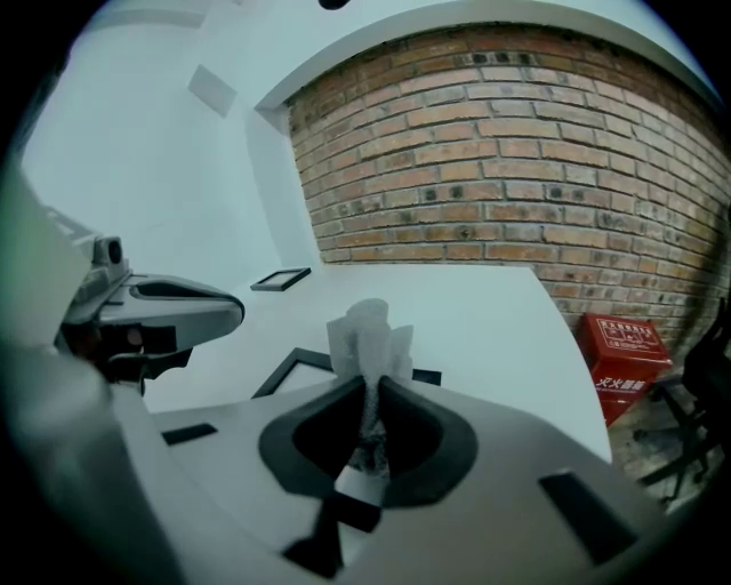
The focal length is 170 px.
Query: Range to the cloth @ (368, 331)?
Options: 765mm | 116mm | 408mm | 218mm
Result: 116mm
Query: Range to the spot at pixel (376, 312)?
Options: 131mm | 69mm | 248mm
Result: 131mm
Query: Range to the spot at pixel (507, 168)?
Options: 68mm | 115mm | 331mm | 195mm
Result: 331mm
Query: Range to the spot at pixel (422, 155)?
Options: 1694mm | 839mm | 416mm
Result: 416mm
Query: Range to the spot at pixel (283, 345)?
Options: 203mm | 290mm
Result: 203mm
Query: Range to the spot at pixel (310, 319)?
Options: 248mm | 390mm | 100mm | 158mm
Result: 248mm
